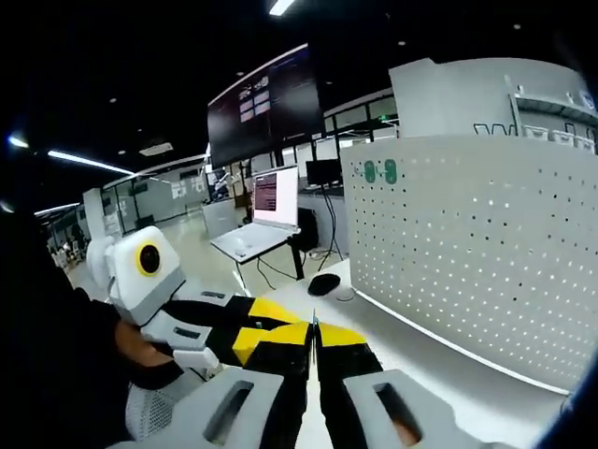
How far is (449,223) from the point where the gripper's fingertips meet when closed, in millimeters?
242

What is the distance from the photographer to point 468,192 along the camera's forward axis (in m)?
0.208

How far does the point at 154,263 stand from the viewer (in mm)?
120

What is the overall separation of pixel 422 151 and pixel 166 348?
0.384 m

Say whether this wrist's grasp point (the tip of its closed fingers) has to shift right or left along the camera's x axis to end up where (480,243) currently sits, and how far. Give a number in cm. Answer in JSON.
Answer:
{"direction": "right", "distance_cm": 23.2}

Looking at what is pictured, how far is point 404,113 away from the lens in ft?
7.491

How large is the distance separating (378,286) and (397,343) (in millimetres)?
146

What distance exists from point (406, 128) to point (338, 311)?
2837mm

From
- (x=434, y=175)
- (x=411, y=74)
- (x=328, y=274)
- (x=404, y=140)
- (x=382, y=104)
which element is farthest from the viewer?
(x=382, y=104)

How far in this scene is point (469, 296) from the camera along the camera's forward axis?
0.230m

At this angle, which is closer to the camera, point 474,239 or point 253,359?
point 253,359

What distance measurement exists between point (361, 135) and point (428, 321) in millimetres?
4346

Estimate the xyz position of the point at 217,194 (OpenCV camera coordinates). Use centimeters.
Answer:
(-218.0, -82.3, 418.5)

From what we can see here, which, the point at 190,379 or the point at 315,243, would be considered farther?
the point at 315,243

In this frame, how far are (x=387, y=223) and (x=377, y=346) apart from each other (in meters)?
0.248

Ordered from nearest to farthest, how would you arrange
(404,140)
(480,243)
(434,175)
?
1. (480,243)
2. (434,175)
3. (404,140)

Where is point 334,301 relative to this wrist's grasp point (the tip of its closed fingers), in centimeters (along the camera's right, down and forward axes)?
(5.1, 13.3, 36.3)

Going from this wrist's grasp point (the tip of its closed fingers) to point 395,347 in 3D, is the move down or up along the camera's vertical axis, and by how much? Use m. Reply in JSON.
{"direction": "down", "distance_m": 0.176}

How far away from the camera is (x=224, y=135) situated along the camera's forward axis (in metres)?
0.734

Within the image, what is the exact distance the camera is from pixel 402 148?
28.5 centimetres

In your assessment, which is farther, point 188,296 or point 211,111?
point 211,111

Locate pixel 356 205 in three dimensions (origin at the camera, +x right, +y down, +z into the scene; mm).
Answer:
(101, -53, 428)

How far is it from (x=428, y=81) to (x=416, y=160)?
2.867m

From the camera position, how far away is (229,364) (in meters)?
0.106

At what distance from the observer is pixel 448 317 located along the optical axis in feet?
0.890

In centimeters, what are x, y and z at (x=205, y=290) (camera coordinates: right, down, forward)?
(-9.5, 5.5, 15.4)

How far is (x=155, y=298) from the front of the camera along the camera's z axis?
4.56 inches
